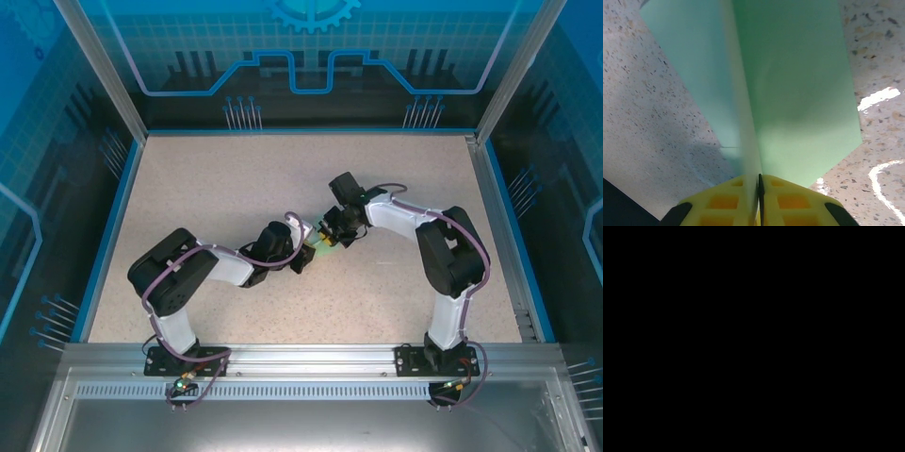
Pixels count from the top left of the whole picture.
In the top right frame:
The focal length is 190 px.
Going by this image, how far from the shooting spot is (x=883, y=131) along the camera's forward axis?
8.3cm

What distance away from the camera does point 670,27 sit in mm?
98

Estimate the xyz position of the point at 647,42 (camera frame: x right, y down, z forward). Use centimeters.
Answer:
(-6.6, -4.5, 11.2)

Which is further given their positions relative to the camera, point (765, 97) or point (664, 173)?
point (664, 173)

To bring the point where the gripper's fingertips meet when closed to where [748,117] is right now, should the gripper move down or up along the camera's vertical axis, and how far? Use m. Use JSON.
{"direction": "up", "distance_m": 0.033}

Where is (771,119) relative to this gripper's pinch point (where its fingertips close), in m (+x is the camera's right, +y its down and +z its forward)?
(0.008, -0.032, 0.014)

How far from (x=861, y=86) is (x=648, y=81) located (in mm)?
138

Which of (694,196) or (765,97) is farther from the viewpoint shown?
(765,97)

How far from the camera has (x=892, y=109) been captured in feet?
0.249

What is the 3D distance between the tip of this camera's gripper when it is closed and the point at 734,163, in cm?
6.7

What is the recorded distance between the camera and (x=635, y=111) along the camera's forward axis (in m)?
0.178

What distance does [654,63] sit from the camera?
121 millimetres

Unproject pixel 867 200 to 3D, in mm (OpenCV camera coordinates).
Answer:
(71, 54, 115)

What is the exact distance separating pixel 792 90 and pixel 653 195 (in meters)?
0.408

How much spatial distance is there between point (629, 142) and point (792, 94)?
0.779 ft

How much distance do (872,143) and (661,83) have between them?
13.6 centimetres

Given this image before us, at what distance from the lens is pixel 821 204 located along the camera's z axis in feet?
0.200

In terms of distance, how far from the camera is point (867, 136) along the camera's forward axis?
0.088 metres

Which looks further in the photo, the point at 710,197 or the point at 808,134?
the point at 808,134

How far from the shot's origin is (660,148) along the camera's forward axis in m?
0.207

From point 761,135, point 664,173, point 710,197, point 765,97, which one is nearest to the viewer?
point 710,197

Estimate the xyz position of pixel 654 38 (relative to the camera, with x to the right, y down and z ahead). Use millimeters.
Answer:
(-59, -45, 108)

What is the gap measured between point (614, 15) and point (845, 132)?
0.485ft

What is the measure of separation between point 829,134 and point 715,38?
0.076 meters

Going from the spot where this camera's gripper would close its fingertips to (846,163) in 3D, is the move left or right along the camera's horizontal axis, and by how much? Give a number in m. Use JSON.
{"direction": "right", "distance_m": 0.051}

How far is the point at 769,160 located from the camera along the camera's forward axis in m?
0.131

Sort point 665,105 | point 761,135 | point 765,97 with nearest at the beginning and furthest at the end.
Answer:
1. point 765,97
2. point 761,135
3. point 665,105
